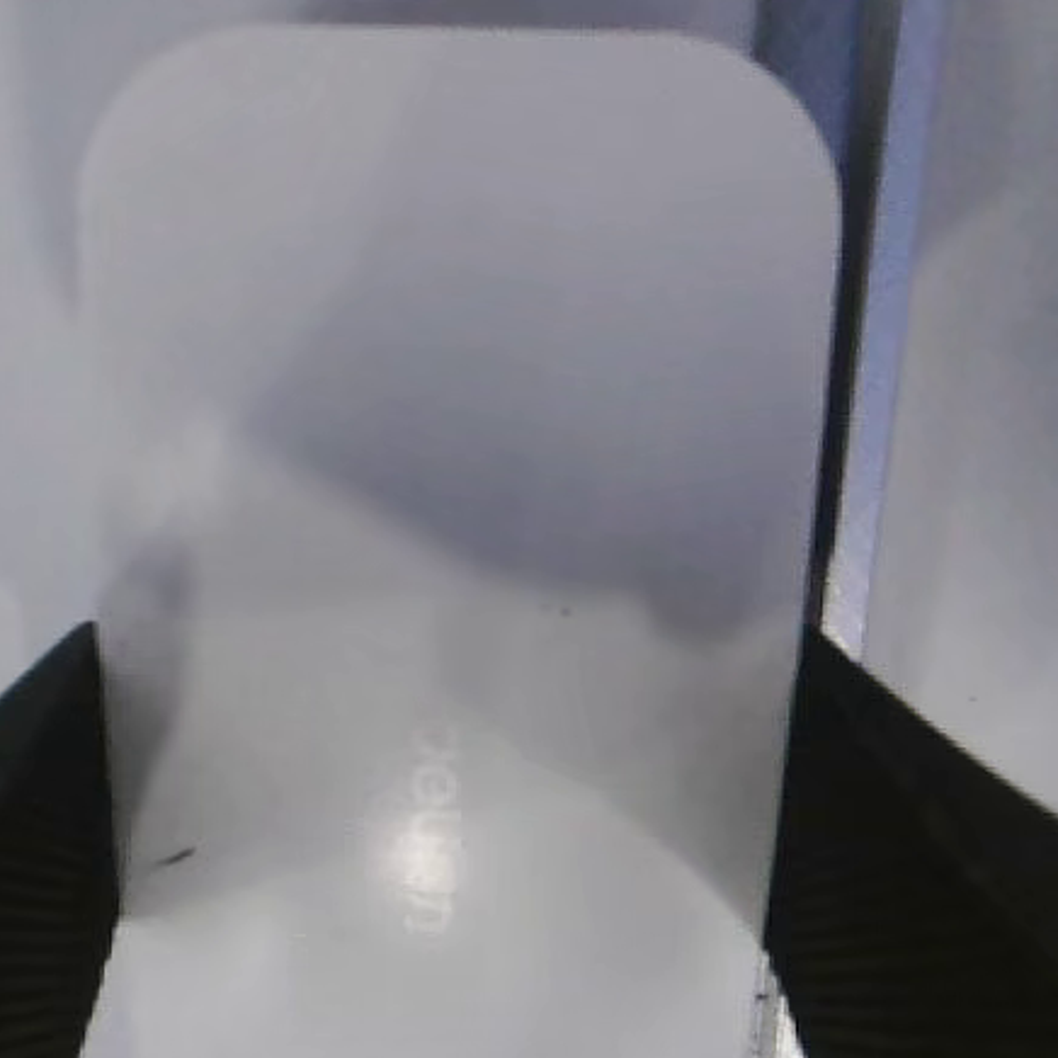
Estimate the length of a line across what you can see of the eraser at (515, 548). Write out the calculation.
Actual size ≈ 5.8 cm
Endpoints: (107, 548), (806, 548)
Size in the image = 806 - 107 = 699 px
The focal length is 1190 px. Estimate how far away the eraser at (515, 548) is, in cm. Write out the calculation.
Depth = focal length * actual size / size in the image = 1190 * 5.8 / 699 = 9.9 cm
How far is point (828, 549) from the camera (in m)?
0.142
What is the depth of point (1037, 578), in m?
0.146
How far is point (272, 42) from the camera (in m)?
0.090
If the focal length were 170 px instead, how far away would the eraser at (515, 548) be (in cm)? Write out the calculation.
Depth = focal length * actual size / size in the image = 170 * 5.8 / 699 = 1.4 cm
